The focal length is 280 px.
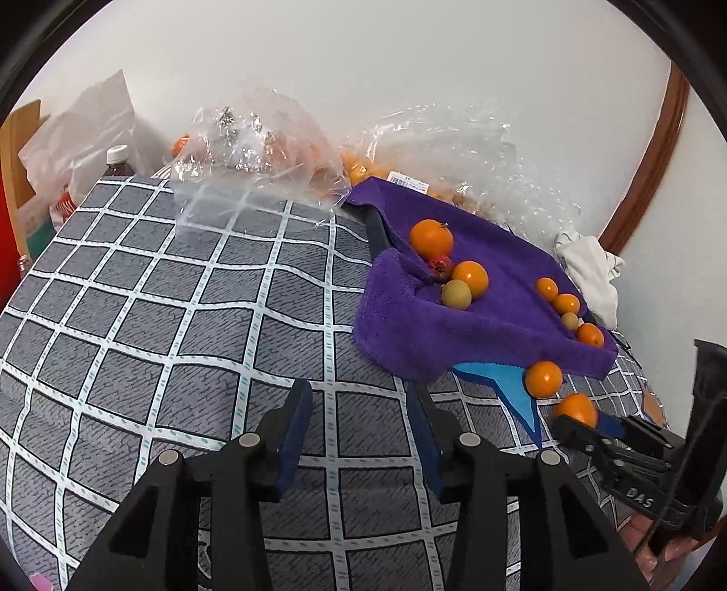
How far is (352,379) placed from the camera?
0.145 meters

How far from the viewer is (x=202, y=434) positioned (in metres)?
0.098

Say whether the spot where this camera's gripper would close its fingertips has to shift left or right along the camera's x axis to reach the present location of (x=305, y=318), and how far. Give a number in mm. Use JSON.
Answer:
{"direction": "left", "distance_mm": 32}

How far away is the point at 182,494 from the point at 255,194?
0.805 feet

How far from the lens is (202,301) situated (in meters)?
0.147

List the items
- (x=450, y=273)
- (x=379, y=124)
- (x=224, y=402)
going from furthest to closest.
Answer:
(x=379, y=124) > (x=450, y=273) > (x=224, y=402)

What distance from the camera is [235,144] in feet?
0.726

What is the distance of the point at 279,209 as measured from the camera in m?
0.233

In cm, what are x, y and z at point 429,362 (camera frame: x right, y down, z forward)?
(4.2, 2.8, 16.0)

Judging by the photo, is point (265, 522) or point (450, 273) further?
point (450, 273)

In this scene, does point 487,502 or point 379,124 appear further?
point 379,124

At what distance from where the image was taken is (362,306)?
17.5cm

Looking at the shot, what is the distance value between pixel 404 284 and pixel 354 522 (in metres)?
0.128

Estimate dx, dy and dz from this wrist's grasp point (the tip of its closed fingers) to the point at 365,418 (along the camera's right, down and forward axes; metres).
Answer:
(0.003, 0.016, 0.002)

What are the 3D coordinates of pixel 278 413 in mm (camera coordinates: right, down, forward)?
(-28, 33, 89)

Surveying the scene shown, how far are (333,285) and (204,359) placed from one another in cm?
10.4

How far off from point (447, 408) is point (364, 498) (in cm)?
7.5

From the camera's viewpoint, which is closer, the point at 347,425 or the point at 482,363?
the point at 347,425

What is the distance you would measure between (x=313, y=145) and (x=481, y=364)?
0.283m

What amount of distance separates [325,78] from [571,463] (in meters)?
0.548

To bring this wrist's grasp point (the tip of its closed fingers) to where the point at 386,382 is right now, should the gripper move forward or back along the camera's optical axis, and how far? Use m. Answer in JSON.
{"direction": "forward", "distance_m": 0.024}

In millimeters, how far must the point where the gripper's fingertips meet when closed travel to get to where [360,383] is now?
15

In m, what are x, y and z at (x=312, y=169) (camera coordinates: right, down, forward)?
(-0.049, -0.154, 0.262)

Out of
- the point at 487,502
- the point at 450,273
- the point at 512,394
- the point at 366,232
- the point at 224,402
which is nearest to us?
the point at 487,502

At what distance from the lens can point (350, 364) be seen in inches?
5.96

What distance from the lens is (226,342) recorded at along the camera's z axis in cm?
13.3

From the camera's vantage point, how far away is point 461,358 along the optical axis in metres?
0.178
